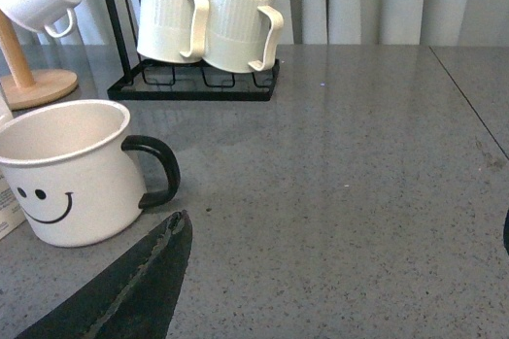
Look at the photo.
Q1. Please report the left/right offset of the small white cup at (x=175, y=5) from the gripper. (in inches) Positive means right.
A1. -5.9

Q2. What is the projected distance from the fingertips to the small white cup at (x=175, y=5) along the approach direction, in inches?
A2. 14.0

